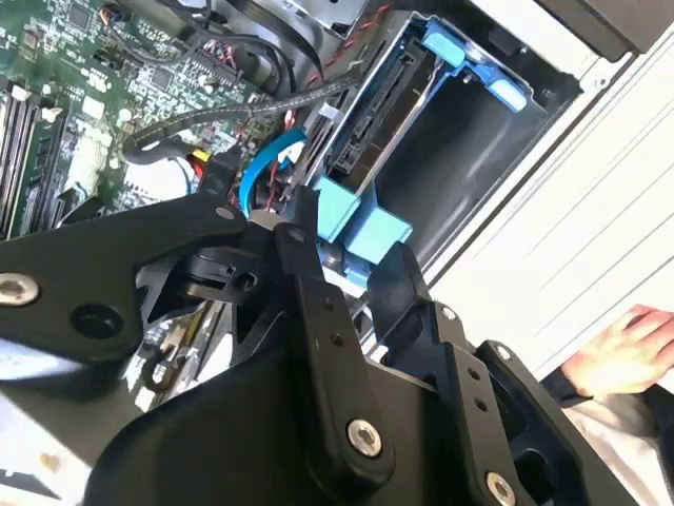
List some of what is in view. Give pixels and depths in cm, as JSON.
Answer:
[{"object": "disk", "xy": [340, 206], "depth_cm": 18.9}]

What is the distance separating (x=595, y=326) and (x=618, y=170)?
0.565 ft

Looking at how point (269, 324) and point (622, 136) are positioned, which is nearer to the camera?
point (269, 324)

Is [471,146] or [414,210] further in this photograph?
[414,210]

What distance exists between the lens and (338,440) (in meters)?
0.063

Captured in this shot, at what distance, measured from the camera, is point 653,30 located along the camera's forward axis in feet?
0.452

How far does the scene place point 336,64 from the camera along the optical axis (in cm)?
21.7

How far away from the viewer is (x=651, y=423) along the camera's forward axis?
70.2cm

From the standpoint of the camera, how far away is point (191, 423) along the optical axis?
0.204ft

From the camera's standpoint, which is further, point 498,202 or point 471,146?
point 471,146

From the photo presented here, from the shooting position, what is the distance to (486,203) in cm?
17.7

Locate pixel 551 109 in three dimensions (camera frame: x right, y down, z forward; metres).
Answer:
(0.085, -0.056, 0.163)

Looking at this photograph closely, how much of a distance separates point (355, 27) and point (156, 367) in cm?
33.7

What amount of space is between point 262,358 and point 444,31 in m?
0.136

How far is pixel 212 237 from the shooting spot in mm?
96

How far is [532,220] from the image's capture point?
36.2 centimetres

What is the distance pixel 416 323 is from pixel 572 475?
52mm

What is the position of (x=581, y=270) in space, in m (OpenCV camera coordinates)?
(0.229, 0.018, 0.386)
